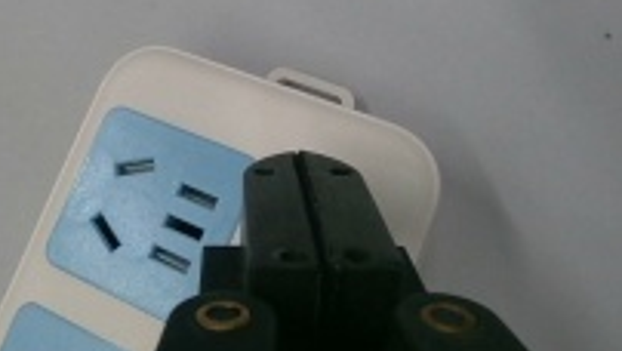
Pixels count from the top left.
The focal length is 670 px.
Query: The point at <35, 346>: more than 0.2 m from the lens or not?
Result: No.
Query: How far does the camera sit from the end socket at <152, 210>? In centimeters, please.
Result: 12.6 cm.
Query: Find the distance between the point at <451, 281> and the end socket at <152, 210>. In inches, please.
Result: 2.5 in.
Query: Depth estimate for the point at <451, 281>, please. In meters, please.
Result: 0.145 m.
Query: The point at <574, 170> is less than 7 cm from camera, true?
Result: No.
